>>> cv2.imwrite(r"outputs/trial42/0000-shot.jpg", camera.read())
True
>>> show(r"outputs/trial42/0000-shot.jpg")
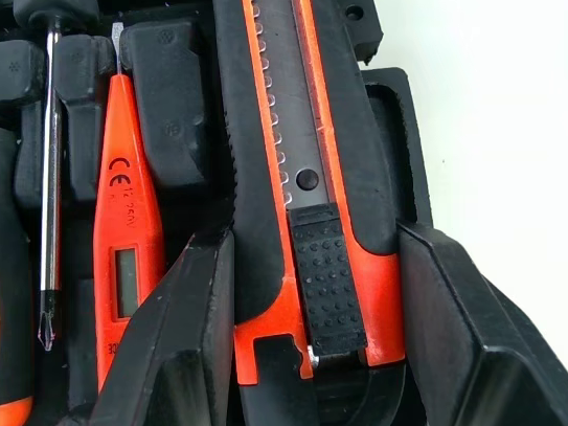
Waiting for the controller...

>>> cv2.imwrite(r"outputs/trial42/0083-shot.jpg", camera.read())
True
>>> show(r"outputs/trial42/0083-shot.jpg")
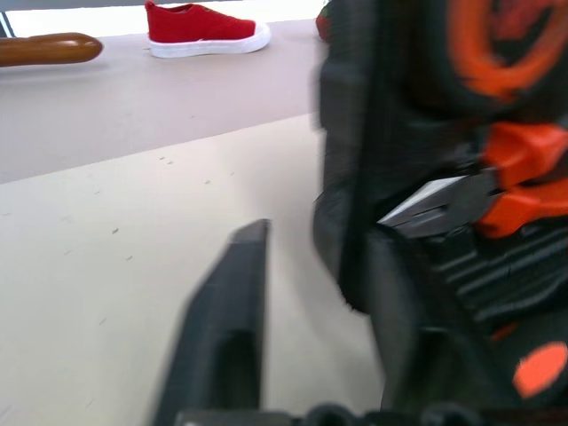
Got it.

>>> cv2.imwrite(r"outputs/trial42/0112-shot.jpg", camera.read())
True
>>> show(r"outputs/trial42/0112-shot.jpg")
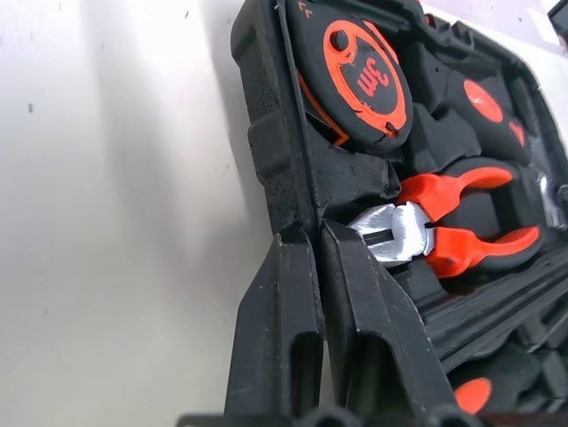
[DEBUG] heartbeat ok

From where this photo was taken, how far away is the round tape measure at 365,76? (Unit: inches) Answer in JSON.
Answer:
{"answer_in": 4.8}
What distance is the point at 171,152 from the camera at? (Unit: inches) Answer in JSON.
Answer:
{"answer_in": 4.5}
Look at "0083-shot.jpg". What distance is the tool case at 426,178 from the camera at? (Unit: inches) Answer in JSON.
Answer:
{"answer_in": 4.1}
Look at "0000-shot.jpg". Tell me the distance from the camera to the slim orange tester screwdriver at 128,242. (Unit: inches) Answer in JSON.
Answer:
{"answer_in": 4.0}
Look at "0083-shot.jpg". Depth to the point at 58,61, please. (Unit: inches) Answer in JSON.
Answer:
{"answer_in": 13.6}
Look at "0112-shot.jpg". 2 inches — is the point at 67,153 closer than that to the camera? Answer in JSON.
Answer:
{"answer": false}
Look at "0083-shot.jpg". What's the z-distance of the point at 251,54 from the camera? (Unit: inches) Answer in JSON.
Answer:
{"answer_in": 18.9}
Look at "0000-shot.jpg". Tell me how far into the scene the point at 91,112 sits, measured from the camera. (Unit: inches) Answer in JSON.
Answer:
{"answer_in": 4.5}
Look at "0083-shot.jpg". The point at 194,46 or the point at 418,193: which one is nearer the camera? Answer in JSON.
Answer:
{"answer": "point at 418,193"}
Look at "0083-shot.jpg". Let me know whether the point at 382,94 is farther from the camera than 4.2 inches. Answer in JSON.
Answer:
{"answer": false}
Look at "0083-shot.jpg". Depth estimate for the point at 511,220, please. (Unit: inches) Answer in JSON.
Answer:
{"answer_in": 4.6}
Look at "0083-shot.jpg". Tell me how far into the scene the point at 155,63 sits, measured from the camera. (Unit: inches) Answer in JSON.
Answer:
{"answer_in": 17.6}
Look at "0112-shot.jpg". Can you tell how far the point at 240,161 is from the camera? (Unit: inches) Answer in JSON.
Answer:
{"answer_in": 5.1}
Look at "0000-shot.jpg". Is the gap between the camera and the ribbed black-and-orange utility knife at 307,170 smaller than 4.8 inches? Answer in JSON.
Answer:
{"answer": true}
